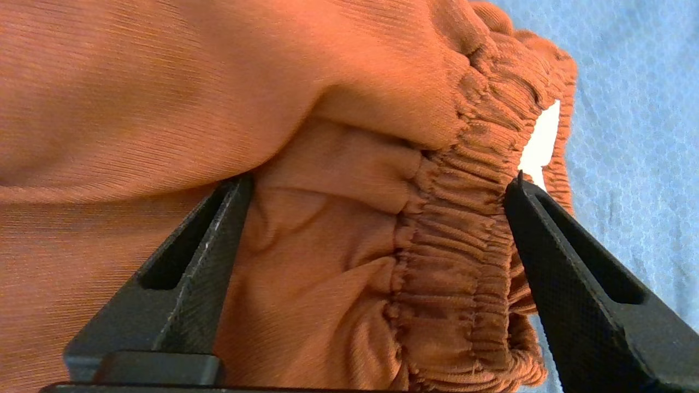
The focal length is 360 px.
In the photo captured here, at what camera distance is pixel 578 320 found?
0.259 ft

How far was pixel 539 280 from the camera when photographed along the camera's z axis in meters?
0.095

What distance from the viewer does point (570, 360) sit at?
8.2 centimetres
